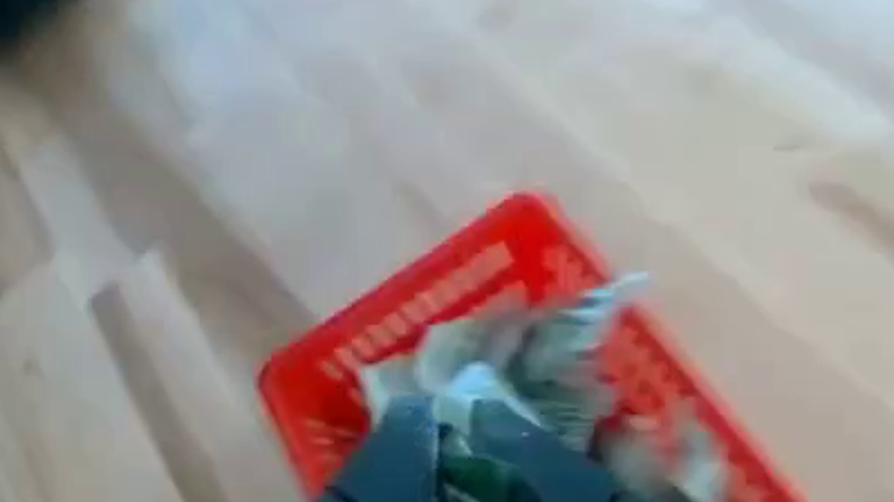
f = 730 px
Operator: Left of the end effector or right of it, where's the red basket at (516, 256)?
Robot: Right
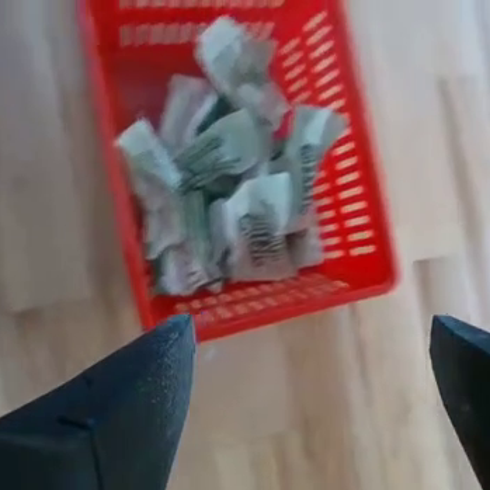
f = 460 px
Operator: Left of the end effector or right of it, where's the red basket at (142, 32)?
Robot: Left
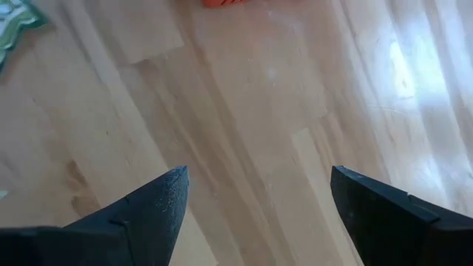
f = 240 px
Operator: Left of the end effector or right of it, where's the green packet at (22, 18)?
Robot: Left
